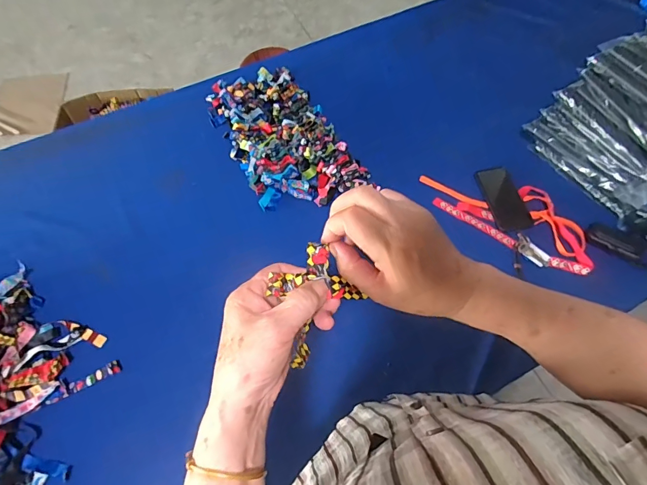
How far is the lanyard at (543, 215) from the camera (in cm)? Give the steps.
Endpoints: (421, 175), (590, 271)
True span ~ 43.3 cm
Apparent span = sqrt((590 - 421)**2 + (271 - 175)**2) = 194 px
Focal length ~ 400 px
Distance from the camera = focal length * true span / apparent span = 400 * 43.3 / 194 = 89.3 cm
